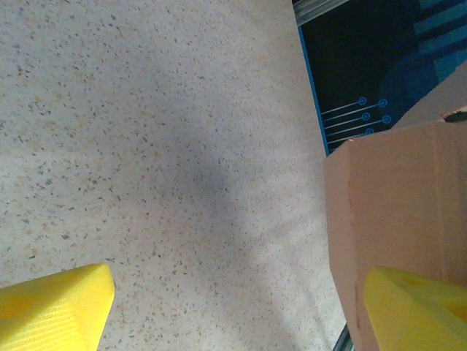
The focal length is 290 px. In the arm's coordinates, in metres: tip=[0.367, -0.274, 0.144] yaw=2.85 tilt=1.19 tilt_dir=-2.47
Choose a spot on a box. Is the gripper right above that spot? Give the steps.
Box: pixel (396, 183)
Going straight down, the gripper lands at: (54, 282)
Gap right in the picture ≈ 0.043 m
Gap up in the picture ≈ 0.037 m
Picture right, in the arm's axes = (cos(yaw), sin(yaw)) = (cos(2.85), sin(2.85)) = (-0.958, 0.287)
Picture up, in the arm's axes = (-sin(yaw), cos(yaw)) = (-0.287, -0.958)
Move = gap right · picture right + gap up · picture up = 0.043 · (-0.958, 0.287) + 0.037 · (-0.287, -0.958) = (-0.052, -0.023) m
Target = tip + move = (0.367, -0.274) + (-0.052, -0.023) = (0.315, -0.297) m
Length of the move = √((-0.052)² + (-0.023)²) = 0.057 m
Lined up (within 0.02 m)? 0.057 ≥ 0.02, so no
